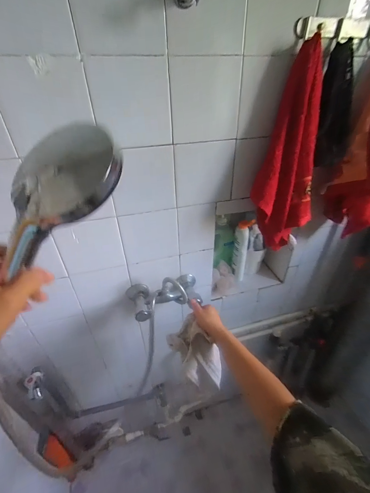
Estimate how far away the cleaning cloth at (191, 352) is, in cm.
55.6
